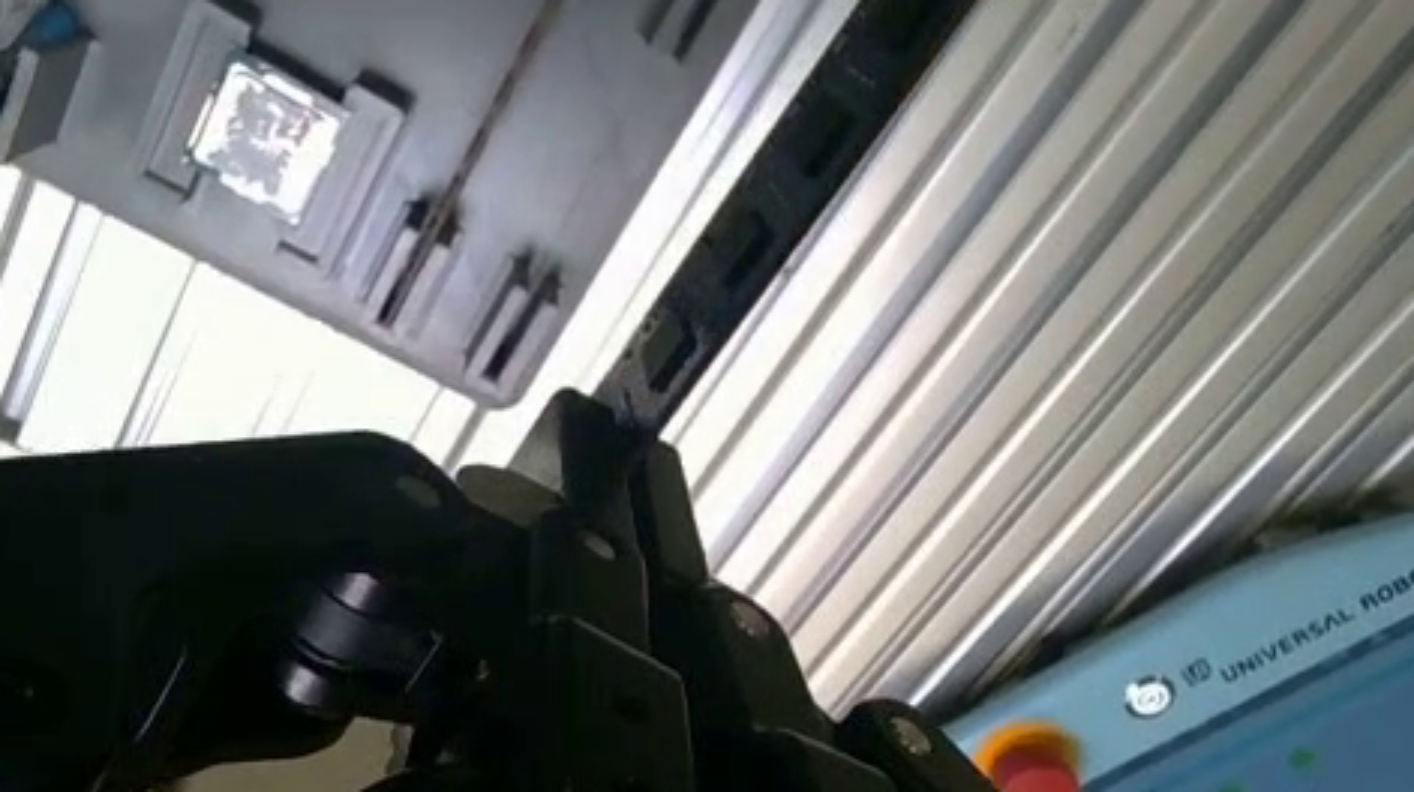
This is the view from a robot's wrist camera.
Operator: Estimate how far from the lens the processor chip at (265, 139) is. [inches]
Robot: 13.2
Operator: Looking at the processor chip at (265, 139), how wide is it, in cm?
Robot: 3.6
